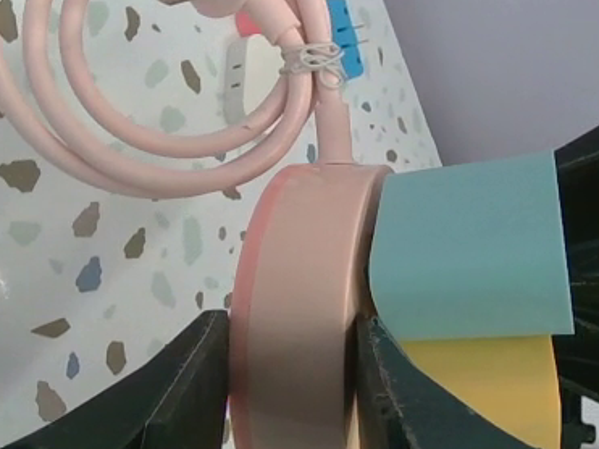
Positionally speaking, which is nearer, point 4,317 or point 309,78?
point 309,78

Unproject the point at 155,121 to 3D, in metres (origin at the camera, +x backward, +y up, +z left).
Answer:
(-0.345, 0.056, 0.078)

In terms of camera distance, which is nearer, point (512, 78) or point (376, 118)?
point (376, 118)

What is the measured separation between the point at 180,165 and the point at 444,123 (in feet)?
1.32

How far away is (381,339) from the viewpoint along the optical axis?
12.0 centimetres

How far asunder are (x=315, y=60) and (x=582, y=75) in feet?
1.64

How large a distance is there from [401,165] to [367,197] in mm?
447

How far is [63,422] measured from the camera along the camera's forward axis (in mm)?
86

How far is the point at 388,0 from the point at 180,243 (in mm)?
392

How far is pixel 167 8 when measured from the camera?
361 mm

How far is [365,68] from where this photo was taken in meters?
0.55

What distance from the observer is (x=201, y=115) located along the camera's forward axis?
0.38m

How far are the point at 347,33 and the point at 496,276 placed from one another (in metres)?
0.40

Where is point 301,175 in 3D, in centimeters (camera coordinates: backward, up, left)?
(-16.5, 1.3, -0.1)

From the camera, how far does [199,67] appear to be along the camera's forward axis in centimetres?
37.8

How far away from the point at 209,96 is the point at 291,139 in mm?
208

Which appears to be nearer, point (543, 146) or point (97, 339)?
point (97, 339)

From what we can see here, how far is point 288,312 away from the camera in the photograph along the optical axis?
142 millimetres

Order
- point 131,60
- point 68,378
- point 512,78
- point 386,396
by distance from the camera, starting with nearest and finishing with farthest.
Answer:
point 386,396
point 68,378
point 131,60
point 512,78

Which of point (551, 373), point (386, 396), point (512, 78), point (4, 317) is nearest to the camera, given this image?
point (386, 396)

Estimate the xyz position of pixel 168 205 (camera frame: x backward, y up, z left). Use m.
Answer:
(-0.347, 0.010, 0.071)

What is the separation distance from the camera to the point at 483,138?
67.5 centimetres

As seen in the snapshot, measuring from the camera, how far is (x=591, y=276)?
15.6cm
